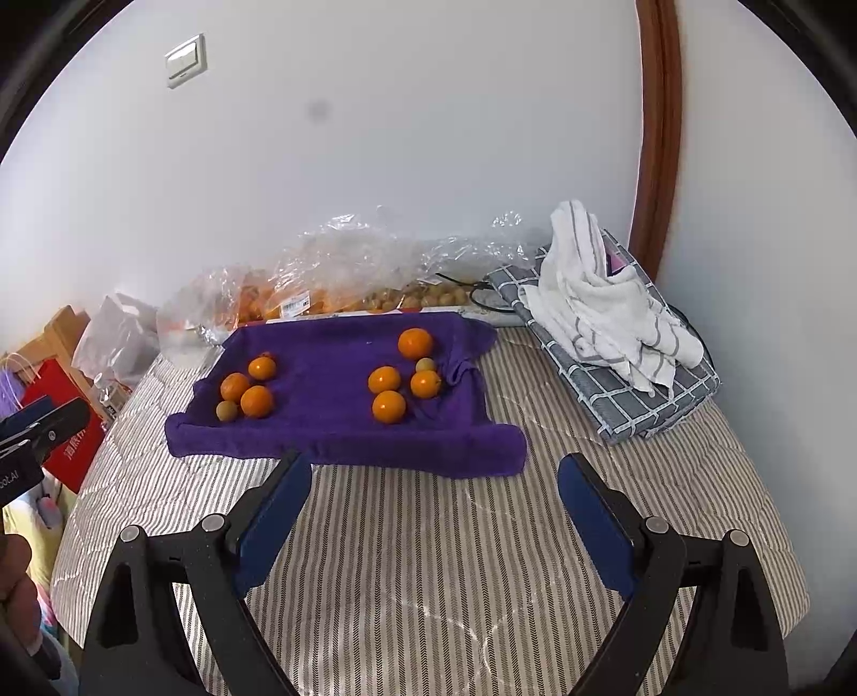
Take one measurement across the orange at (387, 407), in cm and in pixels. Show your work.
True span ≈ 3.4 cm
Opposite edges: (371, 407), (405, 407)
Apparent span = 405 − 371 = 34 px
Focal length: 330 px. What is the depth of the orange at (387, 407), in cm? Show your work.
Depth = focal length × true span / apparent span = 330 × 3.4 / 34 = 33.0 cm
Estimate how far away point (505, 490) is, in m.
0.27
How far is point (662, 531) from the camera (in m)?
0.06
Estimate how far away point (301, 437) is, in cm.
28.4
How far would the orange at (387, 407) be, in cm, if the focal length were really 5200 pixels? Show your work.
Depth = focal length × true span / apparent span = 5200 × 3.4 / 34 = 520.0 cm
